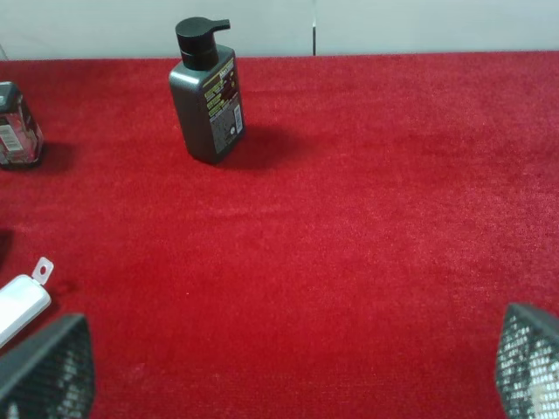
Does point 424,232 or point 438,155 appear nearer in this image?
point 424,232

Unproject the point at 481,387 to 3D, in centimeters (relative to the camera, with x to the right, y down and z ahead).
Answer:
(14.4, 12.8, 38.7)

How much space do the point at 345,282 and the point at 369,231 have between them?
2.34 inches

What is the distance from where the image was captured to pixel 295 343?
1.355 ft

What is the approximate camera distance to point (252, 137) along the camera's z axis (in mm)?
569

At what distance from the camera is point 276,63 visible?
655mm

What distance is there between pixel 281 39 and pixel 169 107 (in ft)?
0.574

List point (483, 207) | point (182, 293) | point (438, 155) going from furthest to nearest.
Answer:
point (438, 155) → point (483, 207) → point (182, 293)

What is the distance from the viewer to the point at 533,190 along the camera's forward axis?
0.507 metres

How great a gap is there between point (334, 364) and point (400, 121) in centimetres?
29.0

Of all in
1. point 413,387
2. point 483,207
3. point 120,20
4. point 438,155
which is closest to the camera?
point 413,387

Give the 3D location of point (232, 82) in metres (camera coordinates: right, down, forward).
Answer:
(-0.047, -0.123, 0.515)

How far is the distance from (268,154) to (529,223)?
25.6cm

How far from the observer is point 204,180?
0.529 metres

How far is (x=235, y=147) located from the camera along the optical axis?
56.0cm

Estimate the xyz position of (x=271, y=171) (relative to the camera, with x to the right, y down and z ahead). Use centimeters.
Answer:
(-1.0, -3.9, 53.4)

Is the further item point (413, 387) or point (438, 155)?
point (438, 155)

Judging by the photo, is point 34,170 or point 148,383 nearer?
point 148,383

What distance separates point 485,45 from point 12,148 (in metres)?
0.559

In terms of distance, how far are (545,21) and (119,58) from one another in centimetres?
53.2

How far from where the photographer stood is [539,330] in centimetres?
9.9

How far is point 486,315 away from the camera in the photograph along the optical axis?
0.423 m

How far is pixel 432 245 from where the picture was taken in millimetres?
469
